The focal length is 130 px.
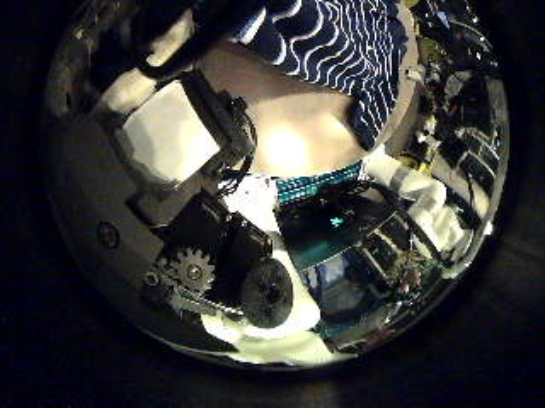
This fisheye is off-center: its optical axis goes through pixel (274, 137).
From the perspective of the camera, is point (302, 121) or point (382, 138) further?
point (382, 138)

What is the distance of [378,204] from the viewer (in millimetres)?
343

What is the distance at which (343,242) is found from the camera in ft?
0.82

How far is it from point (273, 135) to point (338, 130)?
13.5 cm

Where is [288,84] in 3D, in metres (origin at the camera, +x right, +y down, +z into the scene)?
(0.022, -0.082, 0.188)

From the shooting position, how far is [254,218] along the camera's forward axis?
0.765 feet

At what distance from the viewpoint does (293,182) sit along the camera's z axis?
0.35 m

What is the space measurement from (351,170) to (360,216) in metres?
0.16

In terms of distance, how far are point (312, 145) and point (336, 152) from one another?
0.230ft

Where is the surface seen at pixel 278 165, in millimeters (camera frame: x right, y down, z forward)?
(7, 52, 235)

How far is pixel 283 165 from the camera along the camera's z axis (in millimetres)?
238

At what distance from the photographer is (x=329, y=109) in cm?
22.3

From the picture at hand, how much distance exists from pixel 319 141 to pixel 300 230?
31.2cm

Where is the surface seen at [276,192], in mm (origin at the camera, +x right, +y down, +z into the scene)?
(6, 149, 330)

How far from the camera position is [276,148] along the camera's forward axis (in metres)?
0.22

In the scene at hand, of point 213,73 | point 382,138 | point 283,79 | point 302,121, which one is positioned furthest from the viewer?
point 382,138

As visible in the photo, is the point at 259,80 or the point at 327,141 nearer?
the point at 259,80

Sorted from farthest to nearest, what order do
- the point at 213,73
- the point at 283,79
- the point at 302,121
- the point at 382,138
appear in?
the point at 382,138, the point at 302,121, the point at 283,79, the point at 213,73

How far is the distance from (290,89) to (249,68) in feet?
0.22

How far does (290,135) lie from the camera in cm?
21.9

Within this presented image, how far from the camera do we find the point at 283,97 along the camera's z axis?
0.19 meters

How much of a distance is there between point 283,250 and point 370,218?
12.20 inches

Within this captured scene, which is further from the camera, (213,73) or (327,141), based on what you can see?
(327,141)
